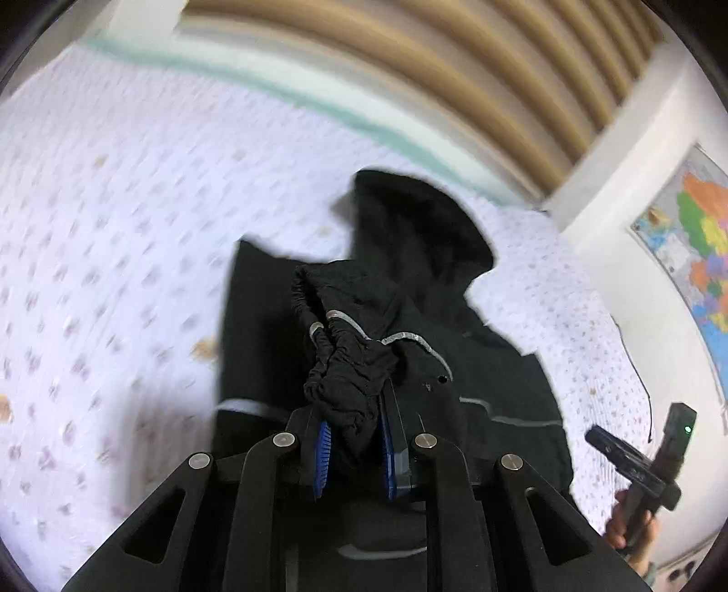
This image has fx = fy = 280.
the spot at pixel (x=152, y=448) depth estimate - 13 centimetres
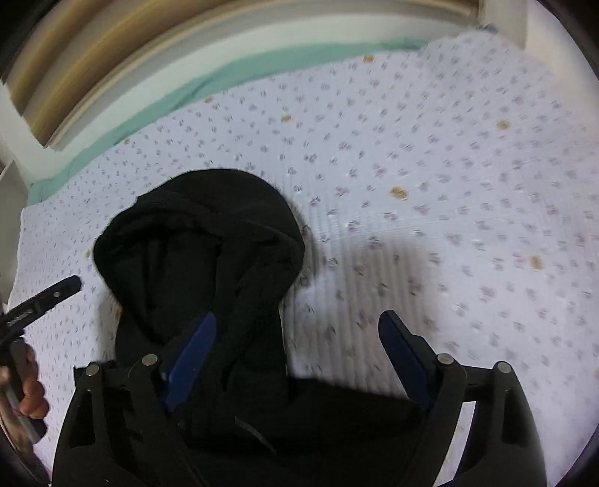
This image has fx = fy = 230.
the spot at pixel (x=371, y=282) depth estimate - 22 centimetres
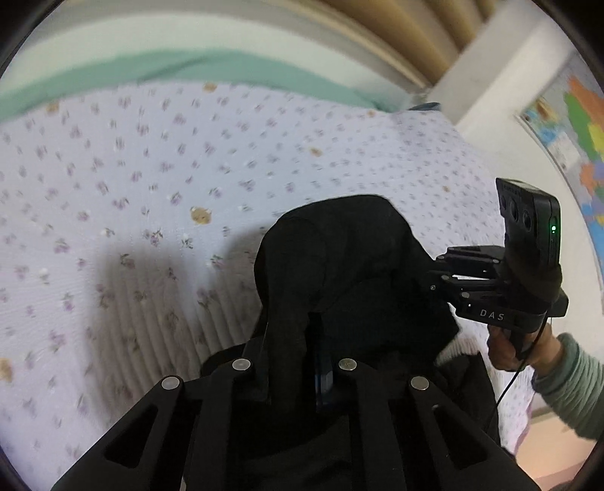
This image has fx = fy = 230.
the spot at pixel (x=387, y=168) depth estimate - 43 centimetres
